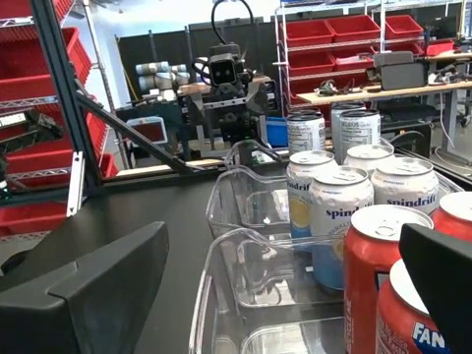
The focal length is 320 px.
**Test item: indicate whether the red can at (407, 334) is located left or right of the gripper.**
right

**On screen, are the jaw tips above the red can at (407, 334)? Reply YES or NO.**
YES

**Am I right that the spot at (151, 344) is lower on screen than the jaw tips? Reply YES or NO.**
YES

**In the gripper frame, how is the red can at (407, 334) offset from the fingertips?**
right: 0.061 metres, down: 0.064 metres and forward: 0.016 metres

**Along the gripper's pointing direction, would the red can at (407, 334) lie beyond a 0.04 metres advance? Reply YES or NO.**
NO

